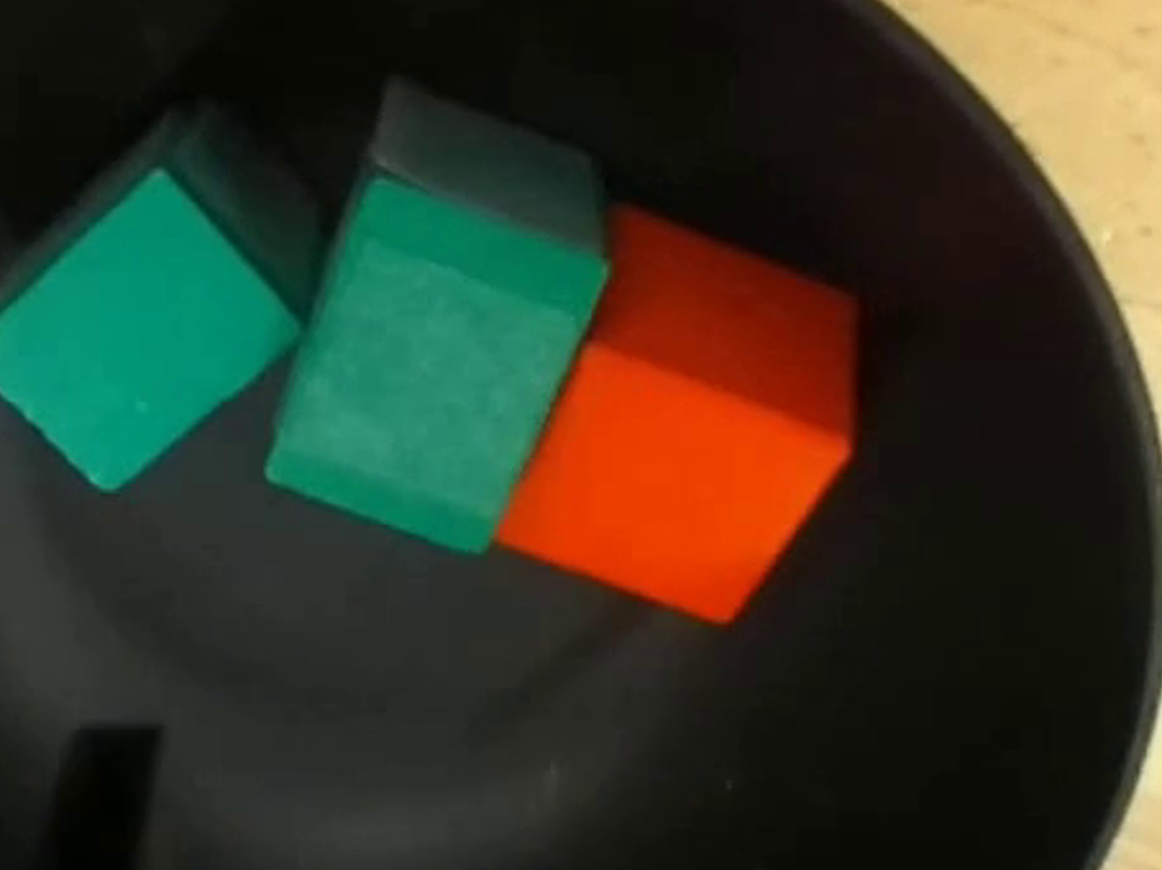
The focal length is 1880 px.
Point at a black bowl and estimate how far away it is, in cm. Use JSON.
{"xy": [310, 738], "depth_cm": 26.8}
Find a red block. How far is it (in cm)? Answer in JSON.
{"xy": [692, 451], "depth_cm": 20.6}
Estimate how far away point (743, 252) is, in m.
0.22
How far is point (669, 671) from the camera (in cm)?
25.8
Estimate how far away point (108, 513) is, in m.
0.26
